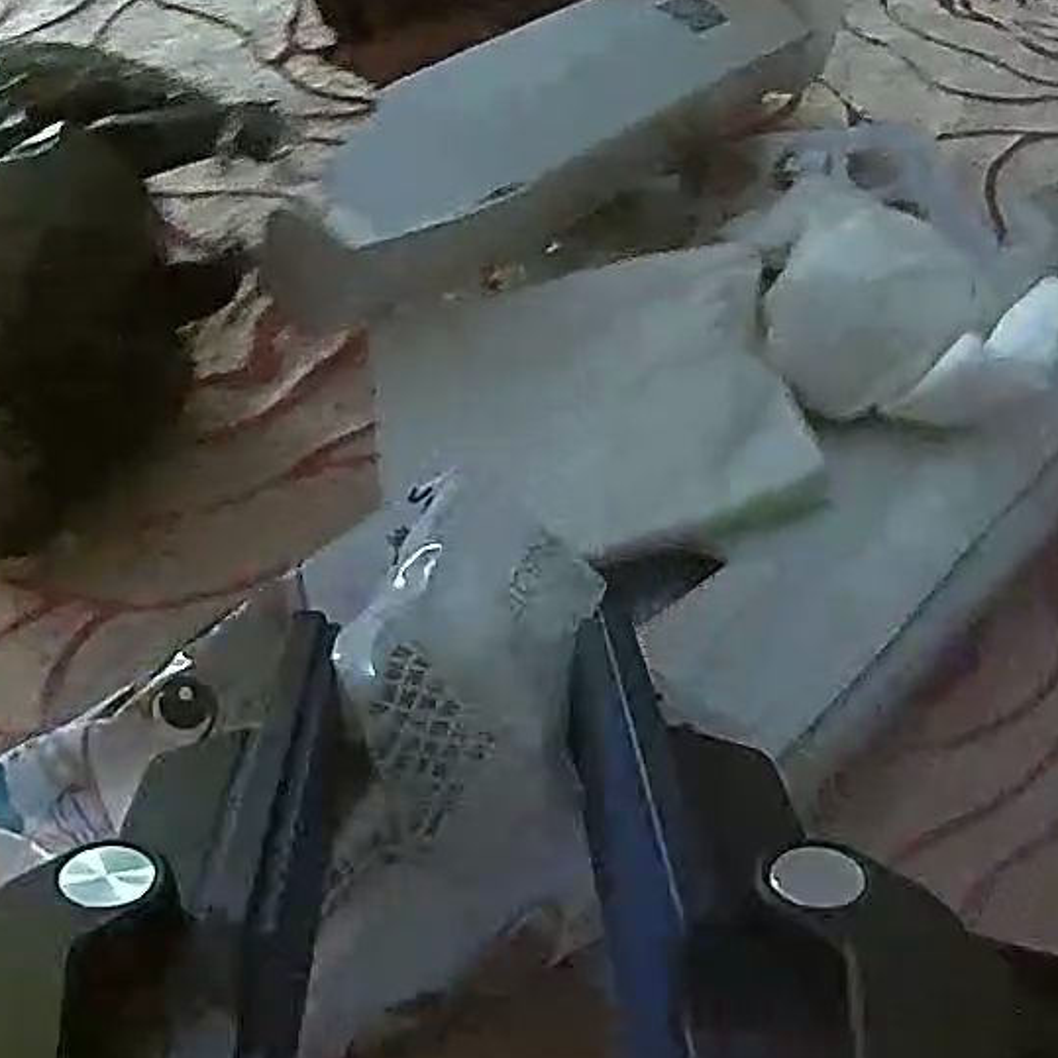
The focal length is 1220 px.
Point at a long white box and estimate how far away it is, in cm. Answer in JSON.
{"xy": [568, 154], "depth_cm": 18.1}
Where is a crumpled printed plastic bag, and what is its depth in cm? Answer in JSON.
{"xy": [450, 684], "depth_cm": 10.8}
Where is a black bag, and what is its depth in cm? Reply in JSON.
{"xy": [57, 311], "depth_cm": 16.2}
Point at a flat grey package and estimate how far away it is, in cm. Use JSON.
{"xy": [1000, 507], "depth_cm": 15.8}
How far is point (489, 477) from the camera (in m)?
0.17
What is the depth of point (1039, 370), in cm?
15.3
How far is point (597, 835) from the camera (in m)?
0.10
